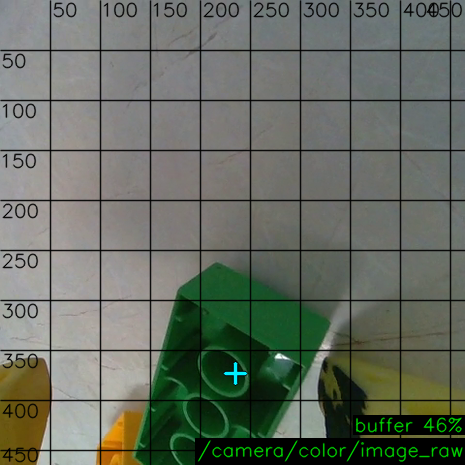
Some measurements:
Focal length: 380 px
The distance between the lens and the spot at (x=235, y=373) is 91 mm.
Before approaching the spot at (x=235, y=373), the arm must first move 12 mm to the right and 2 mm up.
